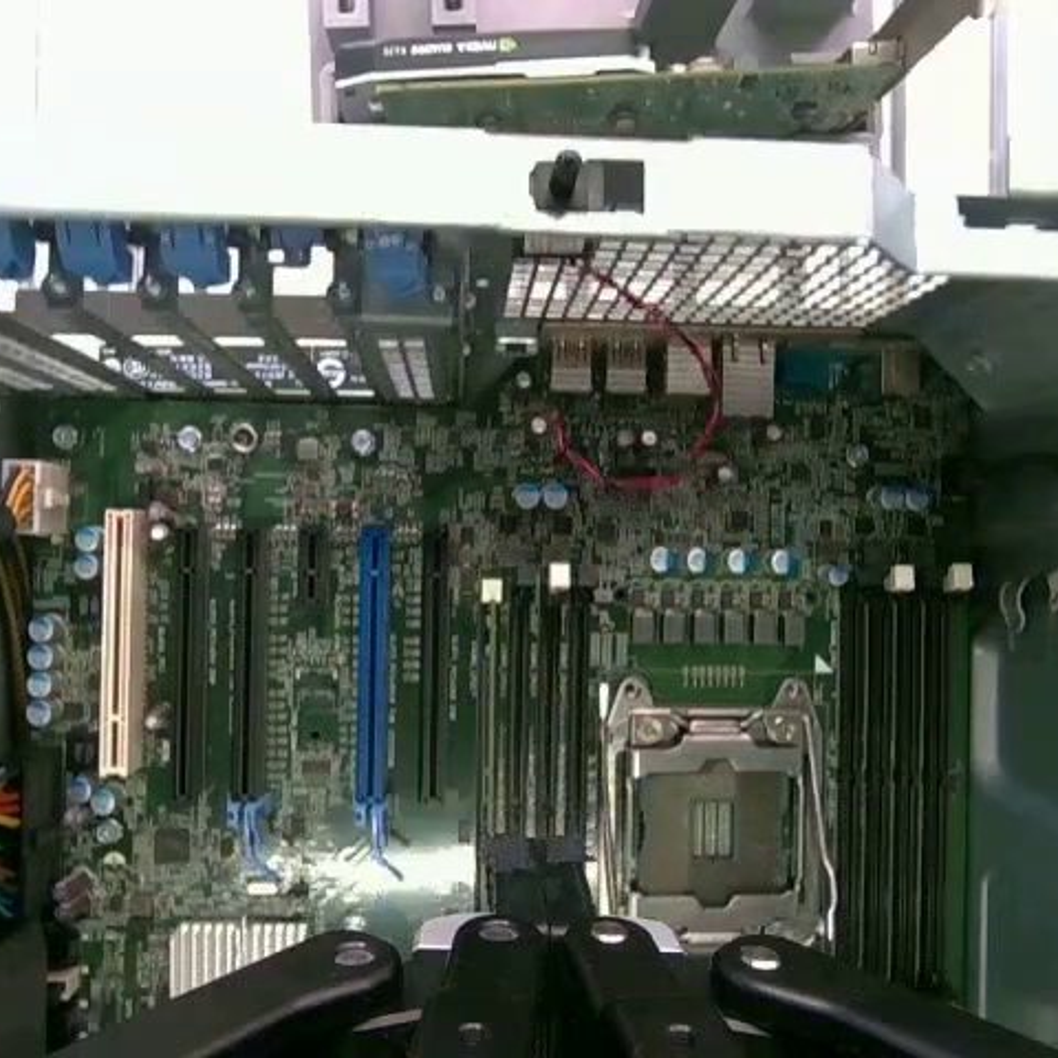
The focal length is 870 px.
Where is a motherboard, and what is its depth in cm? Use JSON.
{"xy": [364, 651], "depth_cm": 28.5}
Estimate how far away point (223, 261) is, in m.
0.18
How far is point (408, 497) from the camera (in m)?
0.30
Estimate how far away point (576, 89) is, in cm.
24.2
